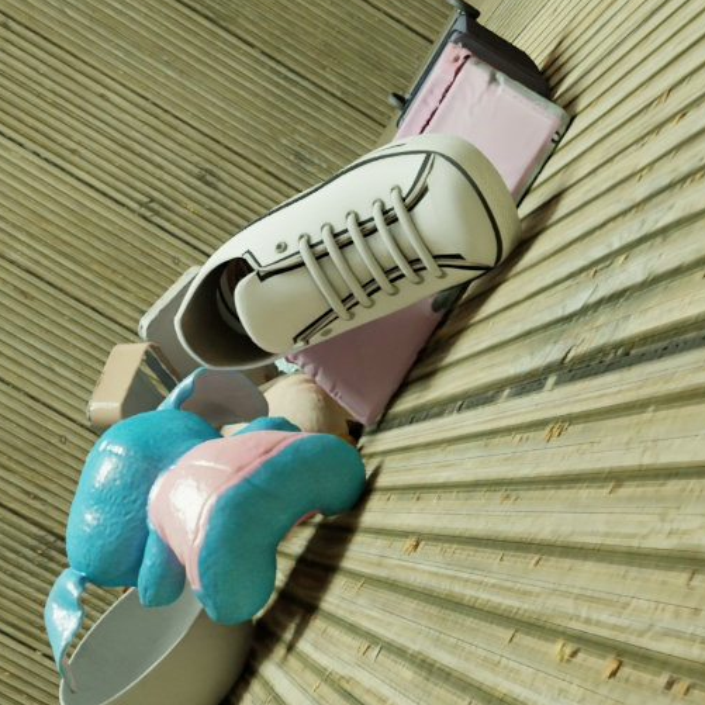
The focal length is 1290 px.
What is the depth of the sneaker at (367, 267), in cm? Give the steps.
Edge pixels: (174, 323), (507, 186)
Actual span across the view ≈ 20.9 cm
Span in the image = sqrt((507 - 174)^2 + (323 - 186)^2) = 360 px
Depth = focal length * actual span / span in the image = 1290 * 20.9 / 360 = 74.9 cm
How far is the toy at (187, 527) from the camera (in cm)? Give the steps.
Edge pixels: (293, 422), (61, 685)
Actual span across the view ≈ 20.8 cm
Span in the image = sqrt((293 - 61)^2 + (685 - 422)^2) = 351 px
Depth = focal length * actual span / span in the image = 1290 * 20.8 / 351 = 76.4 cm
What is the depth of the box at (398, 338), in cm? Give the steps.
Edge pixels: (512, 80), (321, 389)
Actual span across the view ≈ 23.7 cm
Span in the image = sqrt((512 - 321)^2 + (389 - 80)^2) = 363 px
Depth = focal length * actual span / span in the image = 1290 * 23.7 / 363 = 84.2 cm
